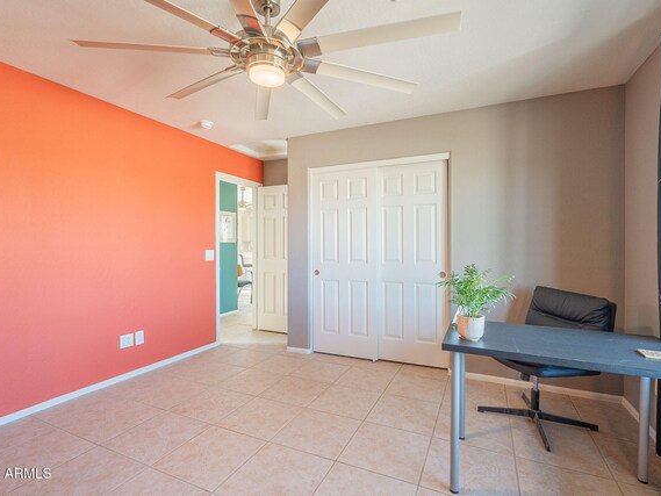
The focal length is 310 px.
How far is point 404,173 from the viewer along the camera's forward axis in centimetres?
319

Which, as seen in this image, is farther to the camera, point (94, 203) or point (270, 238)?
point (270, 238)

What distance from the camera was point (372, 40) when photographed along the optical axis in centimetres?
135

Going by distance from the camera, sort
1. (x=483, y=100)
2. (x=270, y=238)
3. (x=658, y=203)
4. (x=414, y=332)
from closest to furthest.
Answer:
(x=658, y=203) < (x=483, y=100) < (x=414, y=332) < (x=270, y=238)

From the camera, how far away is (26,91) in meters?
2.34

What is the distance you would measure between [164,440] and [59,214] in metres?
1.93

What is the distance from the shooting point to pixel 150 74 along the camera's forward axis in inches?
92.4

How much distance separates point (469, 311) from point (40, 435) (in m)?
2.87

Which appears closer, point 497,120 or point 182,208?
point 497,120

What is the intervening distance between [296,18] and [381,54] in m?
1.01

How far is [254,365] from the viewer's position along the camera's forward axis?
3.29m

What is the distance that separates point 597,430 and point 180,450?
2.73m

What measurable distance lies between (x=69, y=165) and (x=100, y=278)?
0.97 m

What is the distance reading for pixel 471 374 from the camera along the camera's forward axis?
114 inches

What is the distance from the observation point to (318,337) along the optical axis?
142 inches

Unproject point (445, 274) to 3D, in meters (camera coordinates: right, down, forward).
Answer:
(1.14, 0.26, 3.03)

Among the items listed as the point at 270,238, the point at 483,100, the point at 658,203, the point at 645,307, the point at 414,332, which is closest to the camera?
the point at 658,203

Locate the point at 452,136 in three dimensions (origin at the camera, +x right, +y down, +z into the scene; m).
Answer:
(1.17, -1.06, 2.92)

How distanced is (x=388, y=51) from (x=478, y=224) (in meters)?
1.66

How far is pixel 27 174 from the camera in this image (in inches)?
93.1

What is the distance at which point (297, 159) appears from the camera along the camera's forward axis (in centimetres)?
365

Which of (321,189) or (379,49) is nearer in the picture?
(379,49)

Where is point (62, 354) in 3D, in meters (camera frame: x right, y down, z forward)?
(-2.14, 0.86, 2.55)
